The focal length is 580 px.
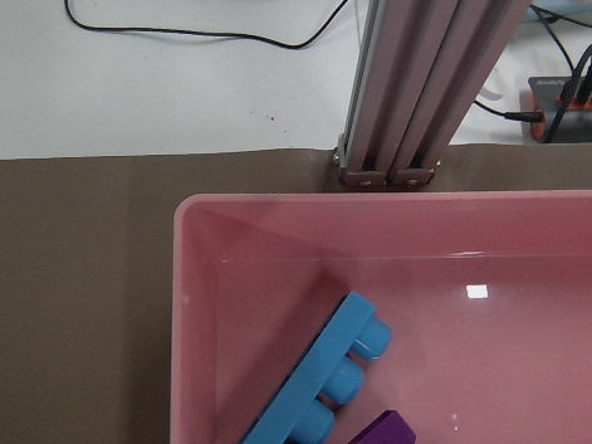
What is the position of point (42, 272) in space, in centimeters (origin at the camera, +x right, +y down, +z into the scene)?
(-17.0, 3.4, 39.6)

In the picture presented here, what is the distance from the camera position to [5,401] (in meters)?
0.369

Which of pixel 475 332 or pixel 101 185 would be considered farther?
pixel 101 185

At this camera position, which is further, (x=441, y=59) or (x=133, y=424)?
(x=133, y=424)

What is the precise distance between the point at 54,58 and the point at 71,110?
61 millimetres

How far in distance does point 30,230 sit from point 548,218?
336mm

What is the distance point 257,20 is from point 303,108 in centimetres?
10.9

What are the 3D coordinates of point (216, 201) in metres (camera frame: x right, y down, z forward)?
(-0.041, -0.010, 0.305)

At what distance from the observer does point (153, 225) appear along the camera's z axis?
1.335 ft

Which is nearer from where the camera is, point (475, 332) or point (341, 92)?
point (475, 332)

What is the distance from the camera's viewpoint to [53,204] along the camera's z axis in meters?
0.411

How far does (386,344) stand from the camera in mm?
360

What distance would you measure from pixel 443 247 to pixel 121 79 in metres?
0.356

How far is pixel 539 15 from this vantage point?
1.856 ft

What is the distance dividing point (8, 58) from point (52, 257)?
276 mm

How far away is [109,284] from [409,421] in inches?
8.47

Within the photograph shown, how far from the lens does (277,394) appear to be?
1.128 ft

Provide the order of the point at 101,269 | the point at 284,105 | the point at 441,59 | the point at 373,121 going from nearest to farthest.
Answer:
the point at 441,59 < the point at 373,121 < the point at 101,269 < the point at 284,105

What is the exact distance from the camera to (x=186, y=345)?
0.295 metres

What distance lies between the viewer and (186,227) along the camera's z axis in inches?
12.11

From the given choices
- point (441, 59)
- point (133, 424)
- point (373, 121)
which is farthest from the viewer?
point (133, 424)

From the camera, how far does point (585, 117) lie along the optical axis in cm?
52.5

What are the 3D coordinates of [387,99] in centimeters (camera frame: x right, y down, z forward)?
(4.9, -6.5, 31.1)
